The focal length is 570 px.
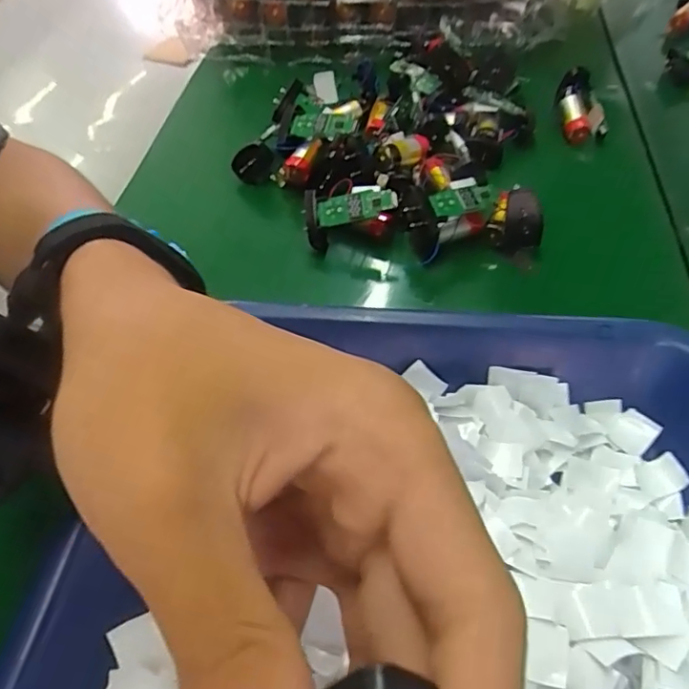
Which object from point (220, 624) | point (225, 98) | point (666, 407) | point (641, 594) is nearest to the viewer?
point (220, 624)

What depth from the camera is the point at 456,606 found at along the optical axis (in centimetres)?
9.8

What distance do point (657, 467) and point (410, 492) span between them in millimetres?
170

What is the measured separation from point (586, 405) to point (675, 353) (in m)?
0.042

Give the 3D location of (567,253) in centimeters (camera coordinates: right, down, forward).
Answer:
(18.5, -7.5, 46.6)

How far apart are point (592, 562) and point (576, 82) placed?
0.332 meters

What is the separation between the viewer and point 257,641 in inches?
3.75

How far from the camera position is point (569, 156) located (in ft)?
1.243

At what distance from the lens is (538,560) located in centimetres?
19.6

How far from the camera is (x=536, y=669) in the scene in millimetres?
175

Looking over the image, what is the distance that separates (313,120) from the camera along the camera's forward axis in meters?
0.346

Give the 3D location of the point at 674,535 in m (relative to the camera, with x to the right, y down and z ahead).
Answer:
(0.120, 0.069, 0.201)

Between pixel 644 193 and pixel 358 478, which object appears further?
pixel 644 193

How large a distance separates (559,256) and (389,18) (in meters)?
0.231

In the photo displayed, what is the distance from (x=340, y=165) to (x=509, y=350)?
16.3cm

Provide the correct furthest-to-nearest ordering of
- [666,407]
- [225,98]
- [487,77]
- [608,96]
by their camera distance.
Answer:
[225,98], [608,96], [487,77], [666,407]

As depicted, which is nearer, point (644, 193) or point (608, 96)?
point (644, 193)

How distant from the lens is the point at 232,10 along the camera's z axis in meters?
0.458

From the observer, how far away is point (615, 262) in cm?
45.8

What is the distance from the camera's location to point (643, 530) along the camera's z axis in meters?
0.205

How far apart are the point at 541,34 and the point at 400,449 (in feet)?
1.495

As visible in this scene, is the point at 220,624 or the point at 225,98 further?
the point at 225,98

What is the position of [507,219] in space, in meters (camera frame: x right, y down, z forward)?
(0.090, -0.069, 0.311)
